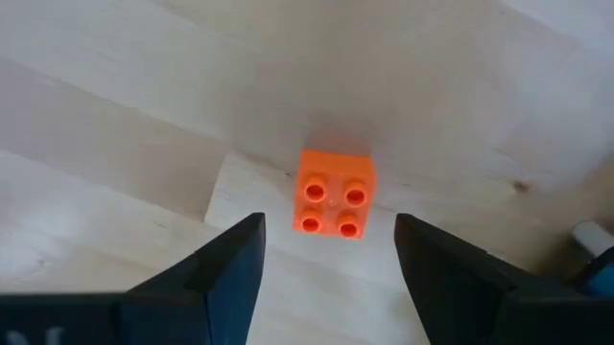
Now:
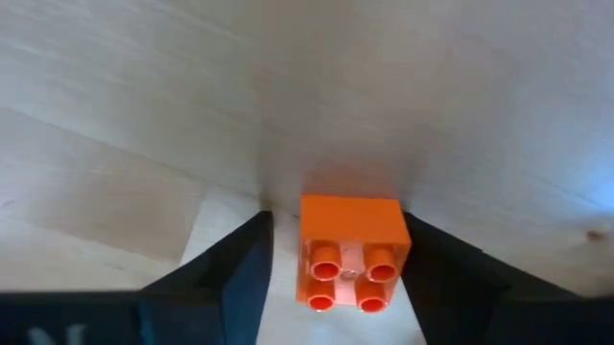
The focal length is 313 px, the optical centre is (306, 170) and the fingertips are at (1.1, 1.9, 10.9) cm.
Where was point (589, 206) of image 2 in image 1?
[510, 161]
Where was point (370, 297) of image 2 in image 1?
[347, 222]
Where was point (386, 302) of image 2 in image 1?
[359, 229]
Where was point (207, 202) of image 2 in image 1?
[226, 165]
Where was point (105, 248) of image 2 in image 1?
[155, 206]
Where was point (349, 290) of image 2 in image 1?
[332, 221]
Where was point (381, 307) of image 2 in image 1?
[356, 232]
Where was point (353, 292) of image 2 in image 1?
[335, 223]
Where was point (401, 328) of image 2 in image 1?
[389, 288]
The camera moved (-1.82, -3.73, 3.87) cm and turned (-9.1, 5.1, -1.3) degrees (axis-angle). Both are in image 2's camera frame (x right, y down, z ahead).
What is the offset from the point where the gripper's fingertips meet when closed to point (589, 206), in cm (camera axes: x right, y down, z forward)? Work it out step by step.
Match in image 1: (510, 161)
Lens distortion: small
Corrected for the turn = (510, 161) rotated by (9.1, -5.1, 1.3) degrees = (476, 117)
Disparity in x = 476 - 589 = -113 px
Pixels from centre = 476 - 306 = 170 px
Depth = (focal length × move right - pixels from centre × move ahead) / disparity = (313 × (-1.82) - 170 × 3.87) / (-113) = (-569.66 - 657.9) / (-113) = -1227.56 / (-113) = 10.9 cm
Right of the camera ≈ 10.0 cm
Down from the camera ≈ 1.3 cm
Offset = (right, down, depth) - fingertips = (10.0, 1.3, 10.9) - (1.1, 1.9, 10.9) = (8.9, -0.6, 0.0) cm
Would closing now pinch that exact spot? no
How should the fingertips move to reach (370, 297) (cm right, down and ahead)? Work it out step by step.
Match in image 1: (347, 222)
Lens distortion: small
Corrected for the turn = (347, 222) rotated by (9.1, -5.1, 1.3) degrees = (318, 172)
Disparity in y = 172 - 297 = -125 px
Pixels from centre = 172 - 170 = 2 px
Depth = (focal length × move down - pixels from centre × move ahead) / disparity = (313 × (-3.73) - 2 × 3.87) / (-125) = (-1167.49 - 7.74) / (-125) = -1175.23 / (-125) = 9.4 cm
Right of the camera = (x - centre x) × depth / focal length = (370 - 306) × 9.4 / 313 = 1.9 cm
Down from the camera = (y - centre y) × depth / focal length = (297 - 170) × 9.4 / 313 = 3.8 cm
Offset = (right, down, depth) - fingertips = (1.9, 3.8, 9.4) - (1.1, 1.9, 10.9) = (0.8, 1.9, -1.5) cm
Would closing now pinch that exact spot? maybe
